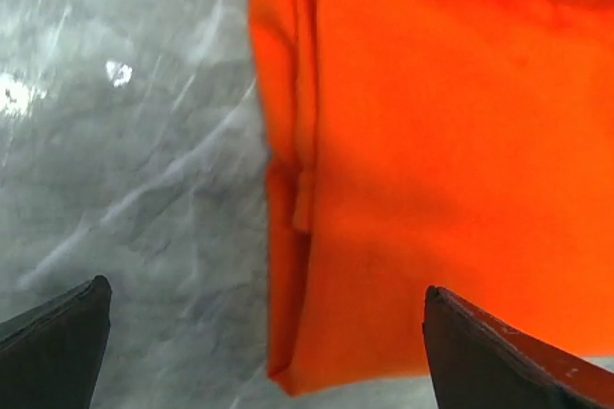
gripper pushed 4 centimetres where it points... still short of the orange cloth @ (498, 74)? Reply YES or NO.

YES

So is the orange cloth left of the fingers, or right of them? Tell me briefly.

Should be right.

